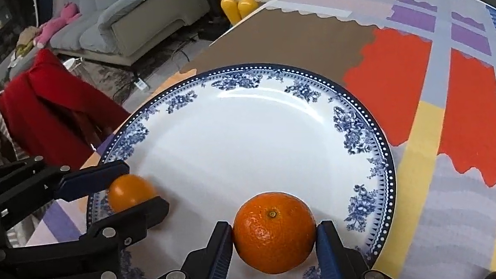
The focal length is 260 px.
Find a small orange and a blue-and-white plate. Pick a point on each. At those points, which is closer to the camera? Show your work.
Small orange: pixel (273, 230), depth ≈ 10.5 cm
Blue-and-white plate: pixel (231, 135), depth ≈ 19.3 cm
Comparison: 10.5 < 19.3
Answer: small orange
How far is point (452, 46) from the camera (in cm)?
24.1
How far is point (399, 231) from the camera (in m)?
0.138
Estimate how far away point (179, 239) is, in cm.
15.0
